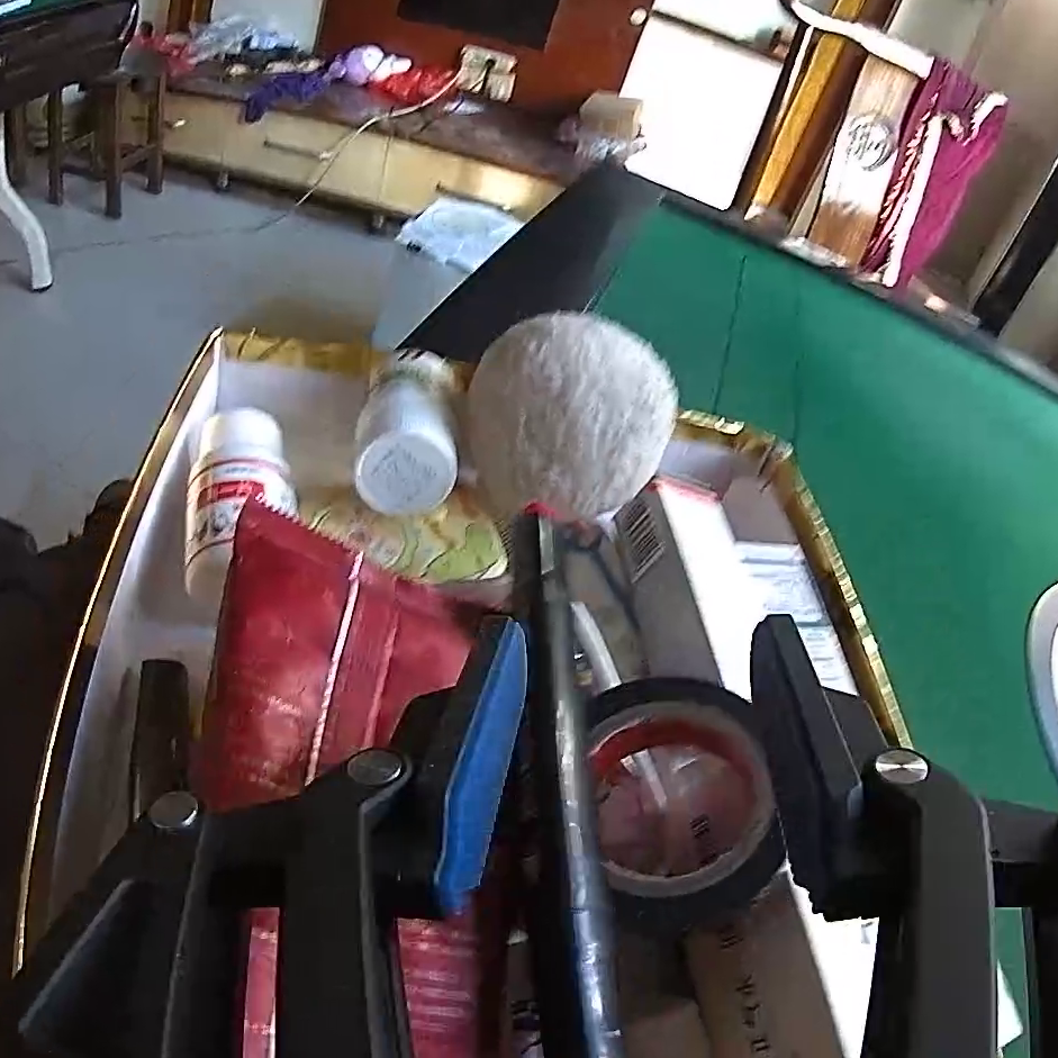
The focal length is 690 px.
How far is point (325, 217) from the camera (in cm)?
170.2
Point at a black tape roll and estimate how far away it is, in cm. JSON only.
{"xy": [642, 714], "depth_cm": 14.7}
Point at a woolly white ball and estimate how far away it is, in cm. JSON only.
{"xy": [568, 405], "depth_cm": 18.4}
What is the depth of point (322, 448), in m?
0.191
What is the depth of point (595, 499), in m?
0.196
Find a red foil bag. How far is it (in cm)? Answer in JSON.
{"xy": [324, 643], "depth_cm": 12.2}
